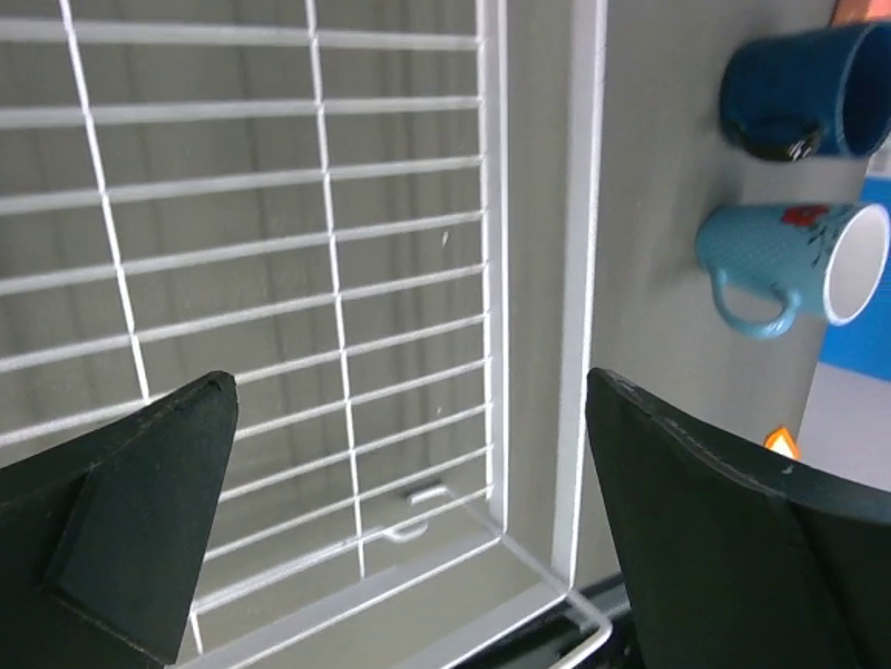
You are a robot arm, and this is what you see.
is the glossy dark-blue mug at pixel (803, 96) on the gripper's right side
1. No
2. Yes
2
lateral delta fingertips to the light-blue mug at pixel (814, 258)
1. 10.4 inches to the right
2. 10.4 inches to the left
1
